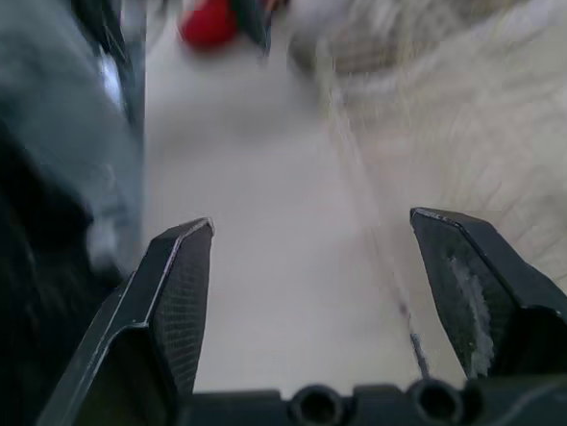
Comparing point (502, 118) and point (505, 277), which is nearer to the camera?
point (505, 277)

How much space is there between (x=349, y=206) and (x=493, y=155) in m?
0.135

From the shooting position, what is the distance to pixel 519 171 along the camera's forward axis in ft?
1.011

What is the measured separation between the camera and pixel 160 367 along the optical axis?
6.3cm

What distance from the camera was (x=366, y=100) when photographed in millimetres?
363

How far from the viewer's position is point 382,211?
306mm

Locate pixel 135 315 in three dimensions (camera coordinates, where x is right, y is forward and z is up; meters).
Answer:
(-0.024, 0.061, -0.017)

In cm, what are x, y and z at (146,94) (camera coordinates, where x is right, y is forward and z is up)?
(-15.1, 41.2, 13.1)

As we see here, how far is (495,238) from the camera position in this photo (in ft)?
0.233

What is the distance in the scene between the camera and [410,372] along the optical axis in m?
0.247

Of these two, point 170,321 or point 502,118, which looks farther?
point 502,118

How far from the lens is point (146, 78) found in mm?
423

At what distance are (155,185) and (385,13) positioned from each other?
0.264m

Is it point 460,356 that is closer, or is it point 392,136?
point 460,356

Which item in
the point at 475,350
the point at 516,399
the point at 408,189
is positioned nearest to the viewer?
the point at 516,399

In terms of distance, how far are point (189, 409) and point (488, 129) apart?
360mm

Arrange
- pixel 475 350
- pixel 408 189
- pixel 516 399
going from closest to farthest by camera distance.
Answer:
pixel 516 399 → pixel 475 350 → pixel 408 189

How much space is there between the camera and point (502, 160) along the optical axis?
316mm

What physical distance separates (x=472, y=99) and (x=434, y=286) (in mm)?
324

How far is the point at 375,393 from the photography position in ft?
0.180

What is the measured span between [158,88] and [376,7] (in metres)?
0.242

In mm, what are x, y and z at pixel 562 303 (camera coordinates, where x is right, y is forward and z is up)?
(45, 58, -14)

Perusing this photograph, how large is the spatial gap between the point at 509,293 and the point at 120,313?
64 mm
